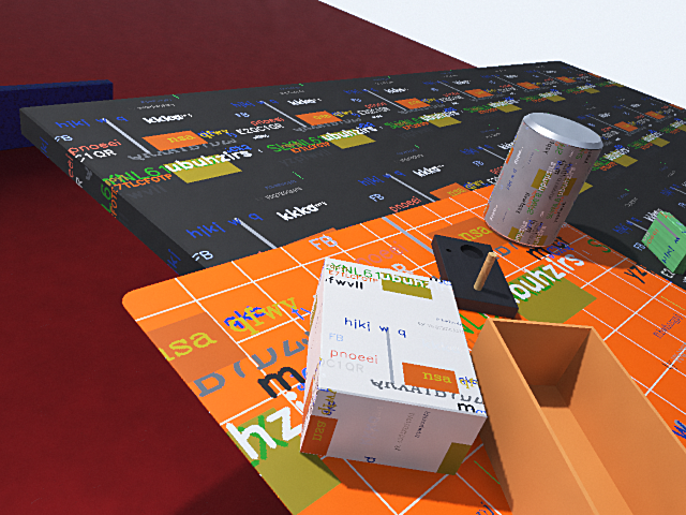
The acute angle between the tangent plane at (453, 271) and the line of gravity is 90°.
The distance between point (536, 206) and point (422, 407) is 30.4 cm.
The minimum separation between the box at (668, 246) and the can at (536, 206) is 12.1 cm.
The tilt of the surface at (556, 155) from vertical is 0°.
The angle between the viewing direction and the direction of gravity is 58°.
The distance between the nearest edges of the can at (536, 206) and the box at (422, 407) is 19.0 cm.
